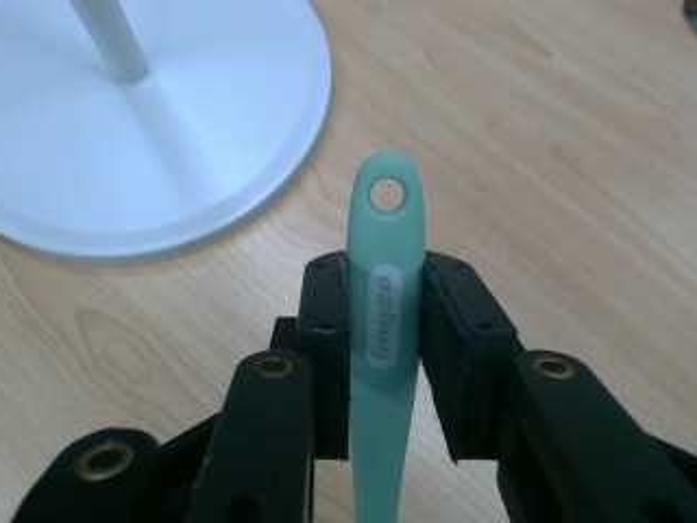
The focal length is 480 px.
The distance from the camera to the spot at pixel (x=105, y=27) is 21.0 centimeters.
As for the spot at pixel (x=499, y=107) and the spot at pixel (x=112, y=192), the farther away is the spot at pixel (x=499, y=107).
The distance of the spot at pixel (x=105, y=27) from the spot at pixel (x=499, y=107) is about 20.3 centimeters.
